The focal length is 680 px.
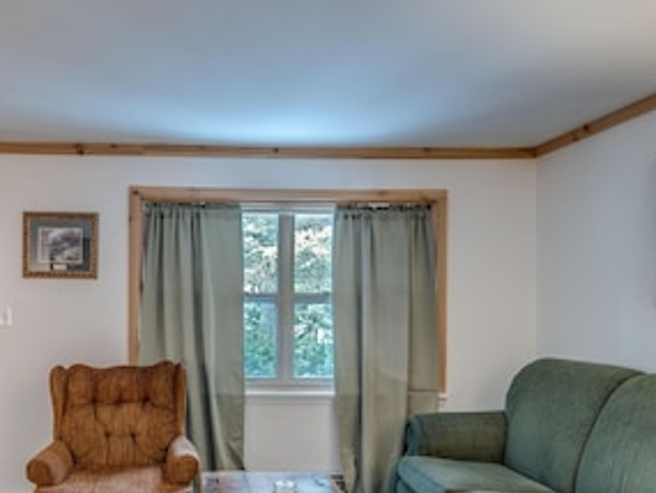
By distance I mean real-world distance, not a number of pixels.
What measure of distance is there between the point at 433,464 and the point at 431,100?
1.86 metres

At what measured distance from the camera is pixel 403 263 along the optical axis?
4475mm

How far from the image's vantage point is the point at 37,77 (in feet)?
9.38

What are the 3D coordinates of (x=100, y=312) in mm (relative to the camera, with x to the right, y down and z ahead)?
(-1447, 417, 4077)

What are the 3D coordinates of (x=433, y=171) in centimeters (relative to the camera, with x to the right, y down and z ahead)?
(64, -47, 461)

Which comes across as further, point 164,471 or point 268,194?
point 268,194

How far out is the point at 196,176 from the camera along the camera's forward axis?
14.1 feet

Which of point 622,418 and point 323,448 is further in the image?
point 323,448

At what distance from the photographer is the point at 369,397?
4308mm

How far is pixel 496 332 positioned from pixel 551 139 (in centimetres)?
124

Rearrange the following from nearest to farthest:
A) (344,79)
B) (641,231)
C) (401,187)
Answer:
(344,79) → (641,231) → (401,187)

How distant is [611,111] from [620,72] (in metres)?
0.69

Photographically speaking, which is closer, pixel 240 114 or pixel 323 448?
pixel 240 114

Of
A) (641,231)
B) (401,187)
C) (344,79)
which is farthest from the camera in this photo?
(401,187)

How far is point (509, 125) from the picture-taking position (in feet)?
13.4

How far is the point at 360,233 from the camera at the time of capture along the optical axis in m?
4.44

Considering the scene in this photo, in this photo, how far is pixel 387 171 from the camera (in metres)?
4.55

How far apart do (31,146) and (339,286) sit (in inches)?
84.6

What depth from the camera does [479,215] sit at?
465 centimetres

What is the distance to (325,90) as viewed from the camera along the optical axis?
10.7 feet

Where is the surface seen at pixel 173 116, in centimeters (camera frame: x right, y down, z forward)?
(-84, -69, 357)

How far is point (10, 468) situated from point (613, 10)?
12.6ft

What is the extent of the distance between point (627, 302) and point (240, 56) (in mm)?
2368
